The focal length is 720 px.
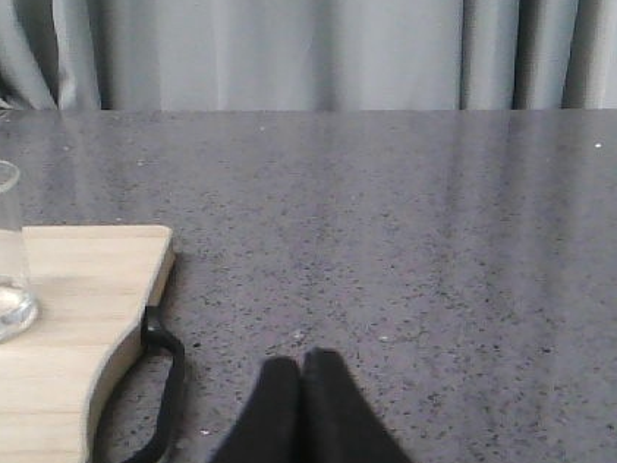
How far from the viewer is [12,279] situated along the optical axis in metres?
0.279

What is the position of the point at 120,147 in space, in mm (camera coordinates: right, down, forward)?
(-151, -68, 577)

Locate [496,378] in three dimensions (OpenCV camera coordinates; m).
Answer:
(0.074, 0.058, 0.287)

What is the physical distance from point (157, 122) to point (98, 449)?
438 millimetres

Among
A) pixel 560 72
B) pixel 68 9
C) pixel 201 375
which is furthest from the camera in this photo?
pixel 560 72

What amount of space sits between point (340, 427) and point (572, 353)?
240 mm

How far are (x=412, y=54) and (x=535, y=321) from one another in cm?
40.2

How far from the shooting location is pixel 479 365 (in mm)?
296

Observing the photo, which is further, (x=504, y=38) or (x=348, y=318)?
(x=504, y=38)

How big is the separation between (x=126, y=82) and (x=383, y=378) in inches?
20.09

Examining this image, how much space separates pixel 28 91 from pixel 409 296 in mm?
482

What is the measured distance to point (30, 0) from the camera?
64.5 centimetres

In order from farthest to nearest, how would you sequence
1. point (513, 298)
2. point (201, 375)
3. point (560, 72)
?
point (560, 72) > point (513, 298) > point (201, 375)

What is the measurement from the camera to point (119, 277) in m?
0.328

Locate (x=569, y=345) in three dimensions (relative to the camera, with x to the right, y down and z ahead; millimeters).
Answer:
(112, 48, 311)

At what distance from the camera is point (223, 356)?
0.302m

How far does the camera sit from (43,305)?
0.307 meters

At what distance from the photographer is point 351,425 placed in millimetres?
90

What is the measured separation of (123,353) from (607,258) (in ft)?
0.844

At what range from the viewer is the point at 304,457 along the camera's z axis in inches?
3.67

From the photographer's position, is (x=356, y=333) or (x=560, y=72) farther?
(x=560, y=72)

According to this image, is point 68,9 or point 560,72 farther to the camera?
point 560,72

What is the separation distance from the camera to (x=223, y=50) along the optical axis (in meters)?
0.669
